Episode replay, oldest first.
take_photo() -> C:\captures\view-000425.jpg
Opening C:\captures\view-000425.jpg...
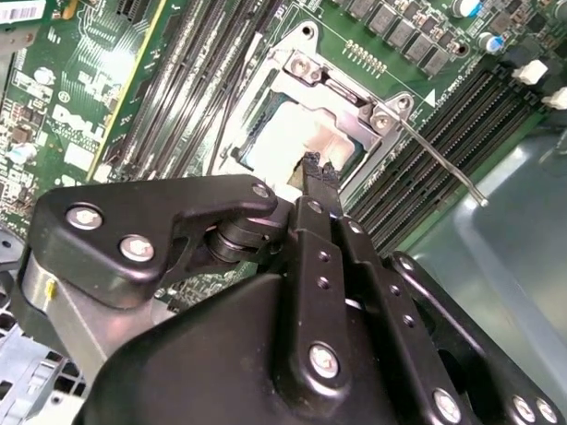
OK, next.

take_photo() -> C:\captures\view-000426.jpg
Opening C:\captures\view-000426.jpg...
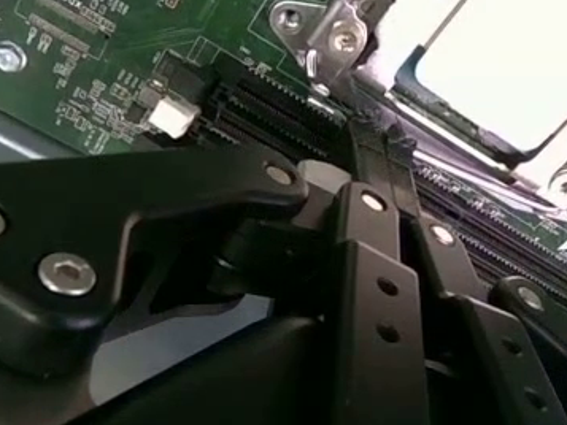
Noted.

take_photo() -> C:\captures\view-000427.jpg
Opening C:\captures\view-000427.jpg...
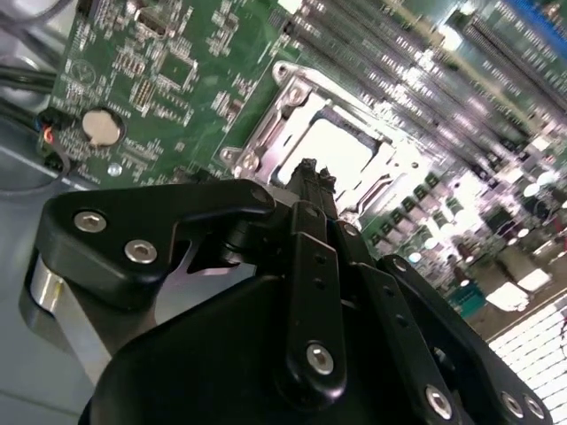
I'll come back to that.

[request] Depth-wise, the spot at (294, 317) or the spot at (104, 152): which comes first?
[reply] I'd say the spot at (294, 317).
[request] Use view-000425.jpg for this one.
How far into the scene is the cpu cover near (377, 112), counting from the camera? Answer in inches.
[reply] Roughly 6.7 inches from the viewpoint.
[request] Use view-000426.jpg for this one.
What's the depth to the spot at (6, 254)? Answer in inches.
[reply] That's 2.8 inches.
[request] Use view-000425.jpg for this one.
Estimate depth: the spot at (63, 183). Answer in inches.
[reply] Its depth is about 7.9 inches.
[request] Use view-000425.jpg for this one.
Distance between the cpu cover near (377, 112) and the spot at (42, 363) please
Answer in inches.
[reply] My estimate is 10.1 inches.
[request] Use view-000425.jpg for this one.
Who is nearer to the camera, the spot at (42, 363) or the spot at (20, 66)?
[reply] Pretty sure it's the spot at (20, 66).
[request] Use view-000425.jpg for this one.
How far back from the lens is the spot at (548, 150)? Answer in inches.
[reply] I'd say 6.7 inches.
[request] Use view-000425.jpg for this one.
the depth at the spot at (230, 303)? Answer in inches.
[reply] 2.9 inches or so.
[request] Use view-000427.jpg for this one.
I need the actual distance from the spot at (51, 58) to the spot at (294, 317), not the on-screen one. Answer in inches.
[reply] Looks like 8.0 inches.
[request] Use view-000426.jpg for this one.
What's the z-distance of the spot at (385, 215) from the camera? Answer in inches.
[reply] Maybe 4.6 inches.
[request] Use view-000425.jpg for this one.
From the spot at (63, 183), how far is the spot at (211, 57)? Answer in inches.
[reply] Estimated: 4.3 inches.
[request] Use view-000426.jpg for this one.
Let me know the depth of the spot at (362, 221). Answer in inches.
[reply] Maybe 4.3 inches.
